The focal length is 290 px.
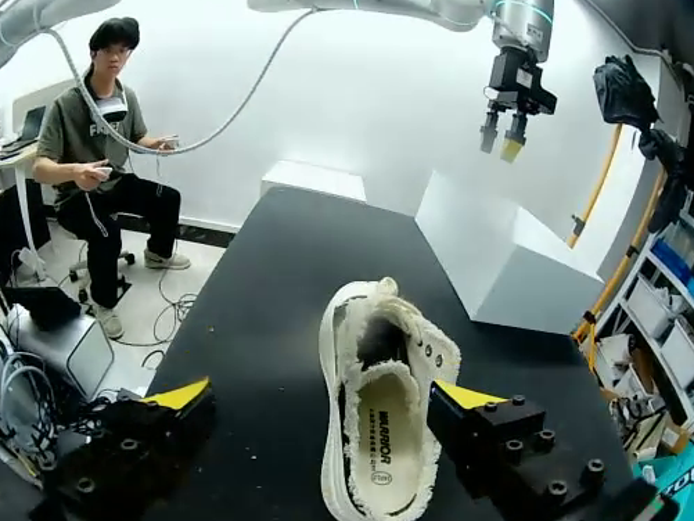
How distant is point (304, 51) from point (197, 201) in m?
1.095

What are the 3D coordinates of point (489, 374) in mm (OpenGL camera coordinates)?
(190, -144, -329)

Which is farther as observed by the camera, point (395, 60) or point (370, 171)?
point (370, 171)

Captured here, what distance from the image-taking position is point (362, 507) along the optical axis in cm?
13.5

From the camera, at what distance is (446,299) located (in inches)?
17.87

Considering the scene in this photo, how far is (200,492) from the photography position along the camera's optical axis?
13.9 centimetres

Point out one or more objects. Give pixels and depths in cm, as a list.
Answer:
- shoe (383, 420): 21.9 cm

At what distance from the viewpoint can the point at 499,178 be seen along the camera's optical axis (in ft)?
5.031

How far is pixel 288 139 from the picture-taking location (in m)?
1.464

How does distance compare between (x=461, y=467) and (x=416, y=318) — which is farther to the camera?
(x=416, y=318)

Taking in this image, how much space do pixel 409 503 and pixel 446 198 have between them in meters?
0.545

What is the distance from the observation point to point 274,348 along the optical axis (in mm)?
283

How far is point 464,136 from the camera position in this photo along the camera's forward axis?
4.680ft

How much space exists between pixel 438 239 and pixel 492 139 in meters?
0.236

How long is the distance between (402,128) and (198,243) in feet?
4.588

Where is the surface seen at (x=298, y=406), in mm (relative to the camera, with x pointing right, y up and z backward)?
(-42, -129, -232)

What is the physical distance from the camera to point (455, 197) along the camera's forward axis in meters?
0.545

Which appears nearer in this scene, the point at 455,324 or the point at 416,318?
the point at 416,318
